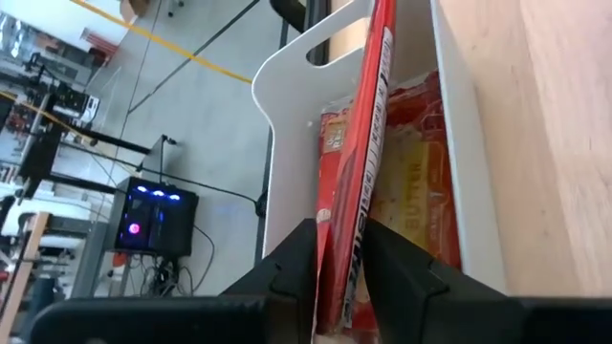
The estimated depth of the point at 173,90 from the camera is 11 feet.
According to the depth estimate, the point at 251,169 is 6 feet from the camera.
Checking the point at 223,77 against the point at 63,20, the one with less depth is the point at 223,77.
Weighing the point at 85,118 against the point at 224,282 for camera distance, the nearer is the point at 224,282.
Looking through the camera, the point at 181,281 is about 7 feet away.
